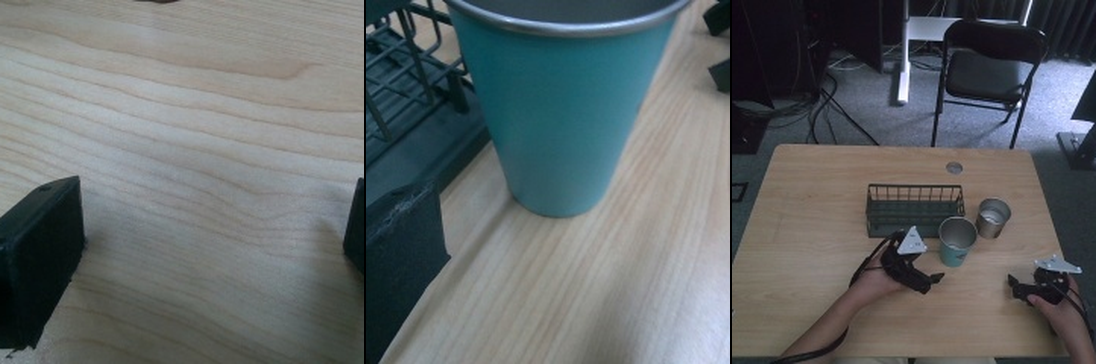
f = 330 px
Q: How far does the teal cup at x=565, y=98 lie from the point of view of this shot (meters)? Answer in a sentence.
A: The camera depth at the teal cup at x=565, y=98 is 0.099 m.
Q: distance camera point x=507, y=172
[meters] Answer in a sentence.
A: Point x=507, y=172 lies at roughly 0.160 m from the camera.
Q: nearer the camera? point x=594, y=334 or point x=430, y=202
Answer in a sentence.
A: Comparing how far point x=594, y=334 and point x=430, y=202 are from the camera, the nearer is point x=430, y=202.
Q: What's the range from the camera to point x=683, y=238 (meters)? Answer in a sentence.
A: The depth of point x=683, y=238 is 0.169 m.
